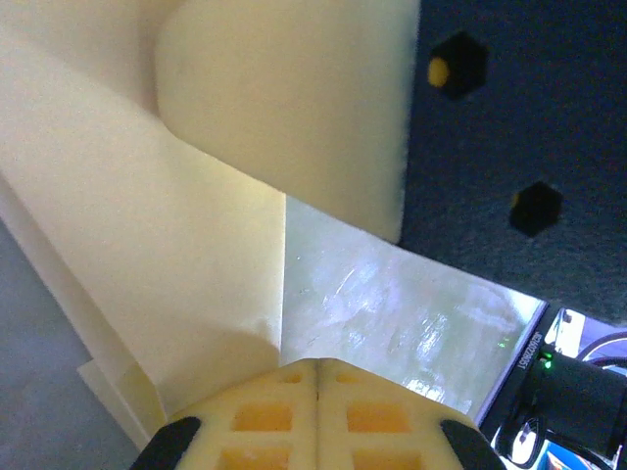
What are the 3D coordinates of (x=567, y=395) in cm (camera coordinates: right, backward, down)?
(19.1, -28.7, 12.1)

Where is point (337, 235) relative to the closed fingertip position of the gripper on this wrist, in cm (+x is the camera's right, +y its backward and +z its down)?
(0.5, -0.6, -3.0)

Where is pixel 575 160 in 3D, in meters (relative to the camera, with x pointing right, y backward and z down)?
(0.023, -0.033, -0.006)

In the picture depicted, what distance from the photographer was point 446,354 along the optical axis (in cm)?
18.3

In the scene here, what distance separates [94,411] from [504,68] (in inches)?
3.00

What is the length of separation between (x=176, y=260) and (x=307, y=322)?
43mm

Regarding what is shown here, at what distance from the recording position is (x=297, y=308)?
0.10m

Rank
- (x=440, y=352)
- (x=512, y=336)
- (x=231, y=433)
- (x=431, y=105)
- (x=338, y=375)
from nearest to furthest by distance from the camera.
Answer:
(x=431, y=105), (x=231, y=433), (x=338, y=375), (x=440, y=352), (x=512, y=336)

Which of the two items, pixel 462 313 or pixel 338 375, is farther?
pixel 462 313

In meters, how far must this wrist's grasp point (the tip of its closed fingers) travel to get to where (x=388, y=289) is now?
0.04

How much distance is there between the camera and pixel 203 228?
0.07 m

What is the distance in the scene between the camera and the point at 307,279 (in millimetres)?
96

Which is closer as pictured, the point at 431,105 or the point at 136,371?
the point at 431,105

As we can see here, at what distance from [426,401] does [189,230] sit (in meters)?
0.05

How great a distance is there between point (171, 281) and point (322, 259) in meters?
0.04

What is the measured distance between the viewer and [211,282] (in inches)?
2.98

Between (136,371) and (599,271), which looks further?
(136,371)

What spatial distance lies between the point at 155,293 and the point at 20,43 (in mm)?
40

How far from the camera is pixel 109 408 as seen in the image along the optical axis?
66mm

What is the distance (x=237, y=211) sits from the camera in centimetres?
7.6

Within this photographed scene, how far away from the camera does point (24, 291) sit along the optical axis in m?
0.05

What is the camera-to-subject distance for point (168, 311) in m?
0.07

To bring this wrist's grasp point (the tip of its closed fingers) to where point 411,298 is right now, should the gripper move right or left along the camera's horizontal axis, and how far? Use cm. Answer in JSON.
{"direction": "right", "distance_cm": 3.5}

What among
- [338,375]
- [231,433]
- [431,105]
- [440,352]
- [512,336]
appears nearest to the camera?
[431,105]

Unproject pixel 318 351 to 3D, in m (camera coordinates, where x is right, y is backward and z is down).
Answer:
(0.001, -0.107, 0.032)

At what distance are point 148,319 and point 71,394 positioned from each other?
0.02 m

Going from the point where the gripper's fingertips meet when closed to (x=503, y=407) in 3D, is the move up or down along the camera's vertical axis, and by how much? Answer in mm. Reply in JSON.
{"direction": "down", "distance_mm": 97}
